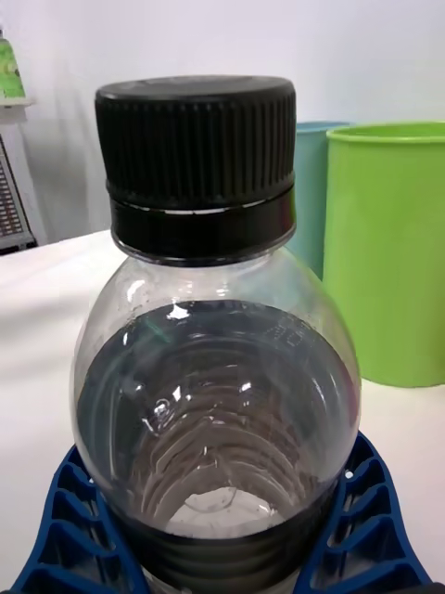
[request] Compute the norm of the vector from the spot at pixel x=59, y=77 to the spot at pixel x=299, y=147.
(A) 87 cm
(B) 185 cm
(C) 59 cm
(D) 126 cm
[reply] D
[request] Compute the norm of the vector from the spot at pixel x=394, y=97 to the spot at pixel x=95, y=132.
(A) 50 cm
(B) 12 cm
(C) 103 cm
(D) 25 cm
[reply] C
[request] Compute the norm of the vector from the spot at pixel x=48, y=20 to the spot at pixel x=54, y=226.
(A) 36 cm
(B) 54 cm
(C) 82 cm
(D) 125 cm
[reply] D
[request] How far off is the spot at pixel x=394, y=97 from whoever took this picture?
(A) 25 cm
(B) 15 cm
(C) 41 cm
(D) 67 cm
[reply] C
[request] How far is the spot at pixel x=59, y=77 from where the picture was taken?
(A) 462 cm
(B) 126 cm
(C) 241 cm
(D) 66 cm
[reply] B
